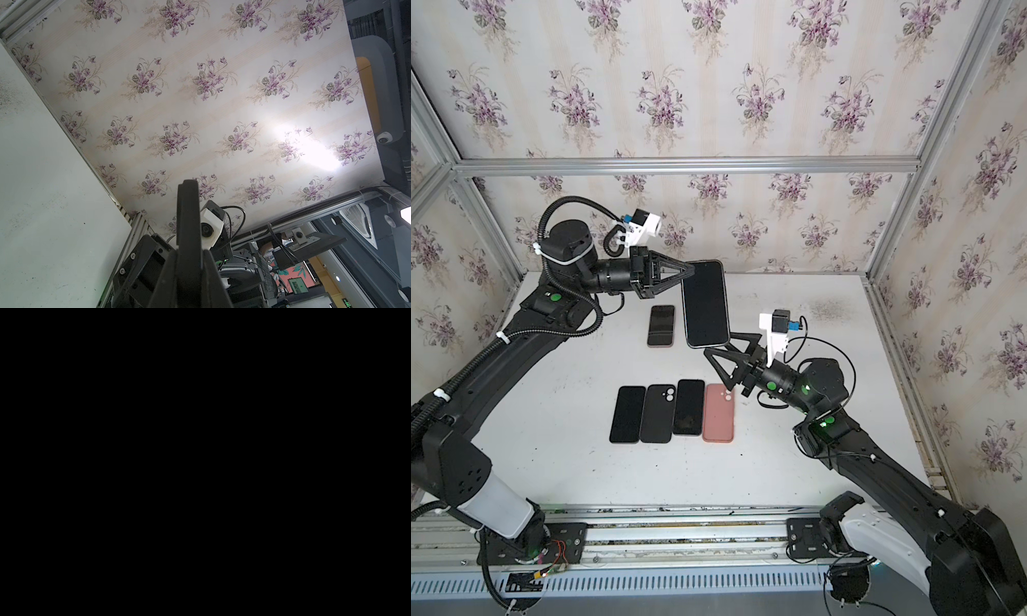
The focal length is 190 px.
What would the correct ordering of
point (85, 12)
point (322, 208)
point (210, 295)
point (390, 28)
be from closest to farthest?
1. point (210, 295)
2. point (85, 12)
3. point (322, 208)
4. point (390, 28)

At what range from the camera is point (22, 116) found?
469 millimetres

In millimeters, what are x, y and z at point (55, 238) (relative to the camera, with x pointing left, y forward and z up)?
(367, 432, -191)

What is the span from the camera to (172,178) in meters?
0.767

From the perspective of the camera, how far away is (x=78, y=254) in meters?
0.473

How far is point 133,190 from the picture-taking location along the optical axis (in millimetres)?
776

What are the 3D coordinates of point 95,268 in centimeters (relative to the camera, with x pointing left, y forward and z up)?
(30.6, 50.4, -29.7)

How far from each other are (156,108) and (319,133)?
59.4cm

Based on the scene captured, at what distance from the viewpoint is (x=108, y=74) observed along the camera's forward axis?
2.018 ft

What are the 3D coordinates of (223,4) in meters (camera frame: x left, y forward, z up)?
(-0.050, 0.571, 0.422)

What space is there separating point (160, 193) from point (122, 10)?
617 millimetres

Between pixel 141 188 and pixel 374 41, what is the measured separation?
2.333 meters

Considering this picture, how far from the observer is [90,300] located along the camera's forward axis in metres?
0.458

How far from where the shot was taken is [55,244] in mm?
431

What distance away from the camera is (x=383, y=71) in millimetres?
1854

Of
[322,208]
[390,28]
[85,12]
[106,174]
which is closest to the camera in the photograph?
[85,12]

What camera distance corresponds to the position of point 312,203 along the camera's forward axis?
0.821 m

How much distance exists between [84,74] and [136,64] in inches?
7.19

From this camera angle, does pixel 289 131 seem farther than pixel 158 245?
Yes

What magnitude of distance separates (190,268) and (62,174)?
607 millimetres

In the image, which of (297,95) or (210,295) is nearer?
(210,295)

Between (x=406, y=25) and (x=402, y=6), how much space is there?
0.502 feet

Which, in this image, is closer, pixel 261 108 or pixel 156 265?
pixel 156 265
